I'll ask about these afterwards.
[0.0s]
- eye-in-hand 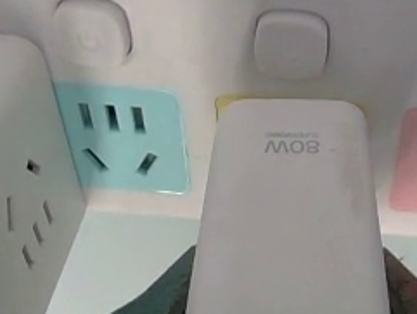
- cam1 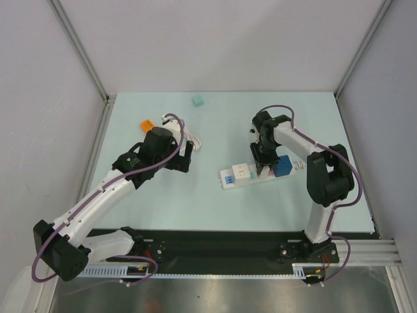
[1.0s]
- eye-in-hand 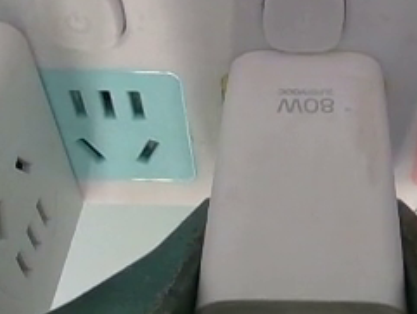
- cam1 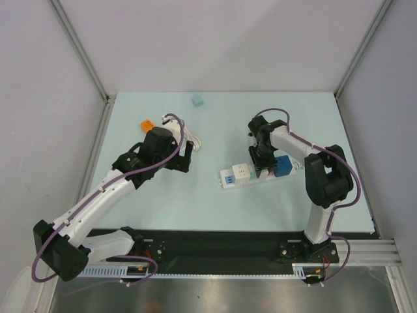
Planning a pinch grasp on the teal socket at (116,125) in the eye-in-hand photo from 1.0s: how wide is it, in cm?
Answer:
2.9 centimeters
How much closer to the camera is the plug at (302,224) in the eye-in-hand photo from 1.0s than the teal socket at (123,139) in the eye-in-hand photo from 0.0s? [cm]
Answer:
4.0 centimeters
